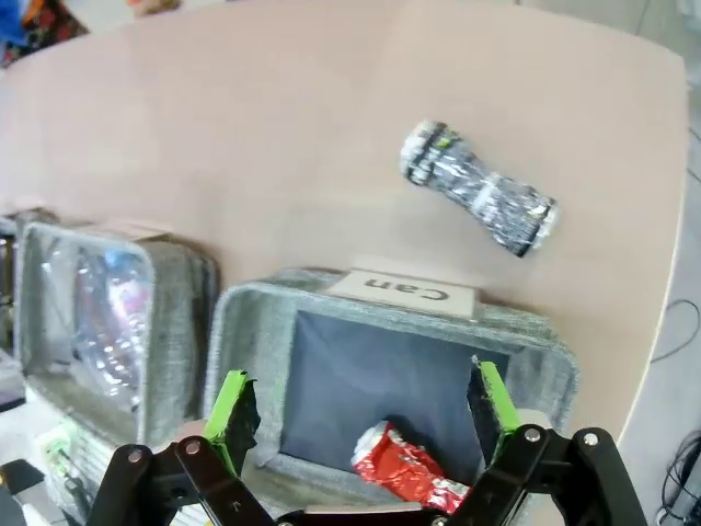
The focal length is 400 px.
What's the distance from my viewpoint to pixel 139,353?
14.4 in
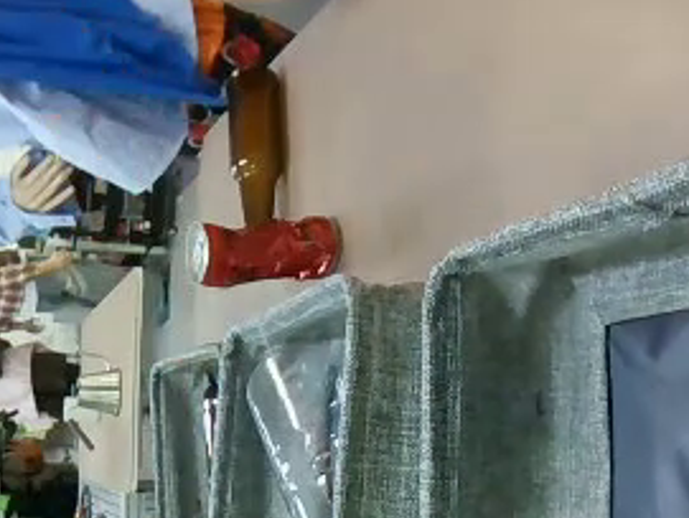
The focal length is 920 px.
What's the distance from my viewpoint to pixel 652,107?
16.7 in
